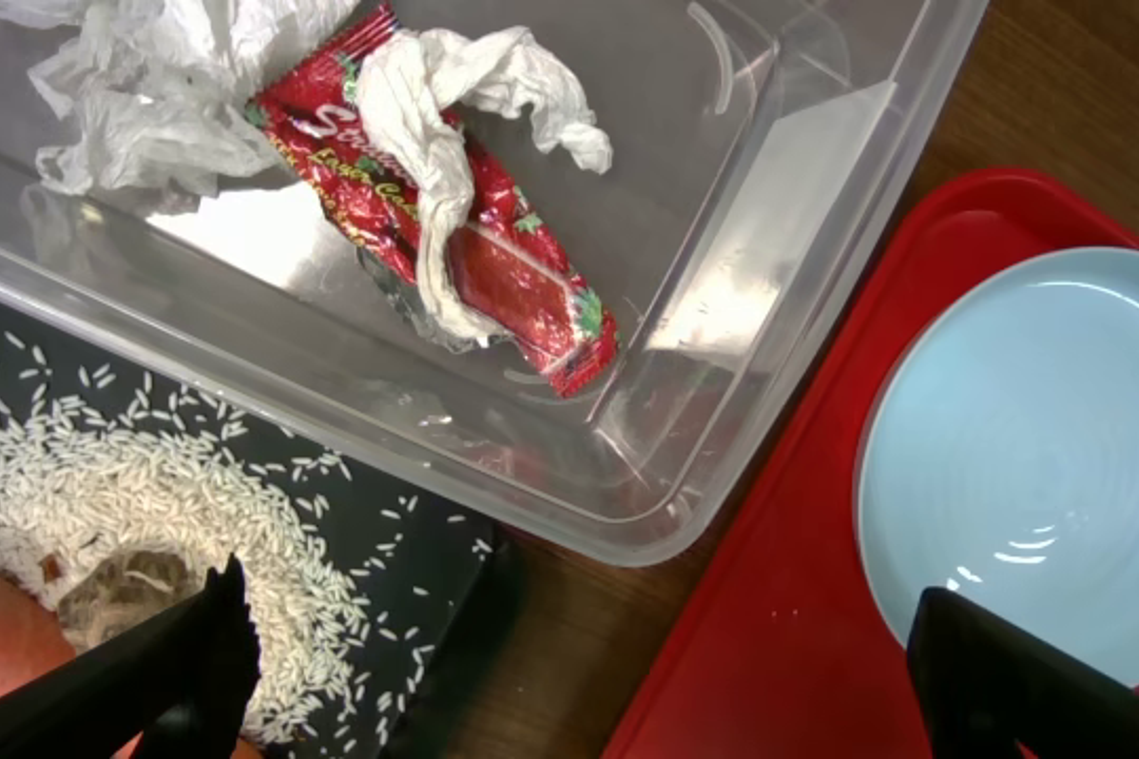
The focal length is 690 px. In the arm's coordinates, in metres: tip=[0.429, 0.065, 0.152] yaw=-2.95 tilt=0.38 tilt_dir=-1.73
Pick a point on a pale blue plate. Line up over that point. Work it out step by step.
Pale blue plate: pixel (1057, 466)
Spot straight below the gripper: (544, 509)
Error right in the image ≈ 0.223 m
Error up in the image ≈ -0.020 m (measured in the arm's xy plane; from this camera angle, the point appears above the landing spot)
Image right, in the arm's axes = (cos(yaw), sin(yaw)) = (cos(-2.95), sin(-2.95)) = (-0.982, -0.190)
Image up, in the arm's axes = (-sin(yaw), cos(yaw)) = (0.190, -0.982)
Move = error right × image right + error up × image up = 0.223 × (-0.982, -0.190) + (-0.020) × (0.190, -0.982) = (-0.223, -0.023) m
Target = tip + move = (0.429, 0.065) + (-0.223, -0.023) = (0.206, 0.042) m
Length of the move = √((-0.223)² + (-0.023)²) = 0.224 m
Lined up before the move (within 0.02 m)? 0.224 ≥ 0.02, so no
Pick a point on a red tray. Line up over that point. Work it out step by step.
Red tray: pixel (777, 677)
Spot straight below the gripper: (544, 509)
Error right in the image ≈ 0.105 m
Error up in the image ≈ -0.106 m
Image right, in the arm's axes = (cos(yaw), sin(yaw)) = (cos(-2.95), sin(-2.95)) = (-0.982, -0.190)
Image up, in the arm's axes = (-sin(yaw), cos(yaw)) = (0.190, -0.982)
Move = error right × image right + error up × image up = 0.105 × (-0.982, -0.190) + (-0.106) × (0.190, -0.982) = (-0.123, 0.084) m
Target = tip + move = (0.429, 0.065) + (-0.123, 0.084) = (0.306, 0.149) m
Length of the move = √((-0.123)² + 0.084²) = 0.149 m
Lined up before the move (within 0.02 m)? 0.149 ≥ 0.02, so no
